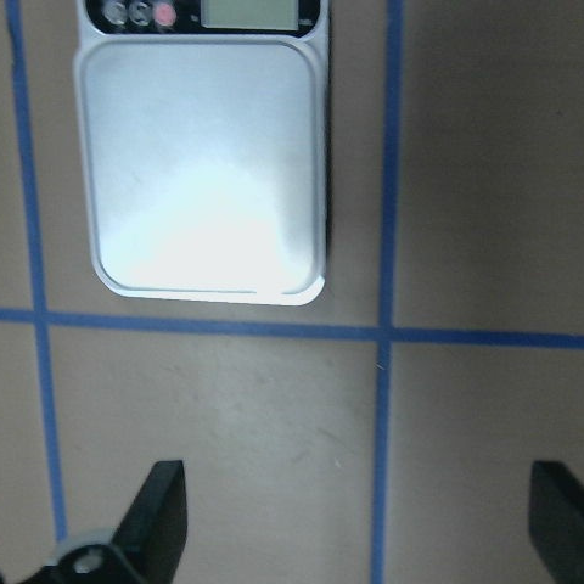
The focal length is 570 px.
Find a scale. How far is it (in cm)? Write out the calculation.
Position in the image: (202, 94)
Edges: (83, 152), (326, 152)
Span in pixels = 326 - 83 = 243 px
Physical span ≈ 15.3 cm
Depth = focal length * physical span / span in pixels = 570 * 15.3 / 243 = 35.9 cm
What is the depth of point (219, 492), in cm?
43.2
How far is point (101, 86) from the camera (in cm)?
34.7
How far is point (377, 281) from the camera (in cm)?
38.9
